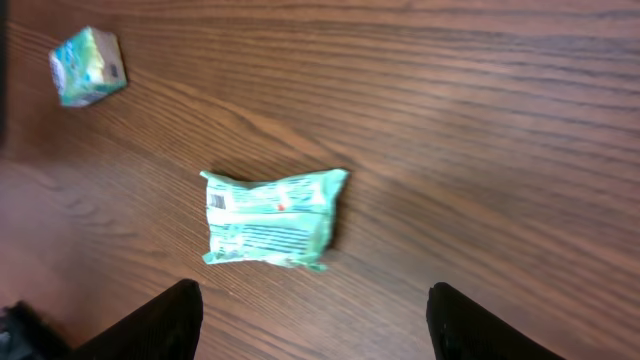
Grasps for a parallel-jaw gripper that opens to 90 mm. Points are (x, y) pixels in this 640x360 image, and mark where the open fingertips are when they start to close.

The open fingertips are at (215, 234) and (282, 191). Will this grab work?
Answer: No

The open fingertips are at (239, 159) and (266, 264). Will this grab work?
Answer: Yes

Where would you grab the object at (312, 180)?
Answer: [[271, 163], [271, 265]]

